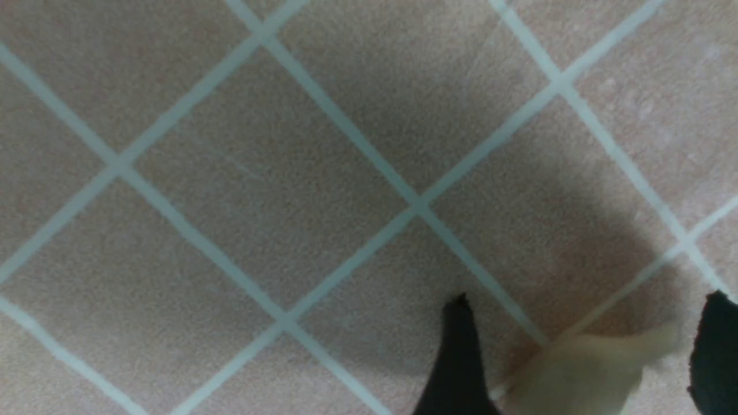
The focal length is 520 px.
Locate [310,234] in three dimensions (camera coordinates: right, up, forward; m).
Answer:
(-0.016, -0.004, 0.123)

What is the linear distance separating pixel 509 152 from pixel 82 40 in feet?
0.316

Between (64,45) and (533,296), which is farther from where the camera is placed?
(533,296)

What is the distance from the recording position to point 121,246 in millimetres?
120

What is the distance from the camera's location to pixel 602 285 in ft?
0.431

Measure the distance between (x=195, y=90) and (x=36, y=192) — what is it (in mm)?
42

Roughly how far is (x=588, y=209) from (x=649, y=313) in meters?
0.033

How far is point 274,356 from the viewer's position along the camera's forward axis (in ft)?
0.423

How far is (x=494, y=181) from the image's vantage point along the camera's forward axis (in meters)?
0.124

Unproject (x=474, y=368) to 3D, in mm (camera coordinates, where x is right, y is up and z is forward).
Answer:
(16, -26, 90)

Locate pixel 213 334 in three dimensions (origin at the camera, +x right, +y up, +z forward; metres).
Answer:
(-0.040, -0.028, 0.126)

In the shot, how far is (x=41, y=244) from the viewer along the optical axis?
119 millimetres

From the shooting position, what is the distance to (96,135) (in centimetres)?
11.5

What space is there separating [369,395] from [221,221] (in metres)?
0.057

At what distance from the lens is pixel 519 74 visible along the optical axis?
0.119 metres

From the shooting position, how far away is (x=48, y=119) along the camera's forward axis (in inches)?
4.46

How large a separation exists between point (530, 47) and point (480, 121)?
1.9cm

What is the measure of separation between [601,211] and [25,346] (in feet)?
0.461

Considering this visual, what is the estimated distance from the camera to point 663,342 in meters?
0.136
